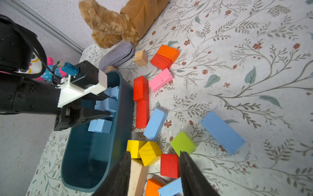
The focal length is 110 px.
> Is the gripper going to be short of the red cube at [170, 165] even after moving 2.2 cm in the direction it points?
yes
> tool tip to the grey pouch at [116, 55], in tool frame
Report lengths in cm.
left 13.4 cm, then up 3.8 cm, then forward 32.4 cm
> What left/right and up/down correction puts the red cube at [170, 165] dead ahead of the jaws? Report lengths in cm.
right 2.3 cm, then down 8.4 cm
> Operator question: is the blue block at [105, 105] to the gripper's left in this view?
yes
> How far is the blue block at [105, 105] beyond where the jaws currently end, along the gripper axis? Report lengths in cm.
approx. 19.4 cm
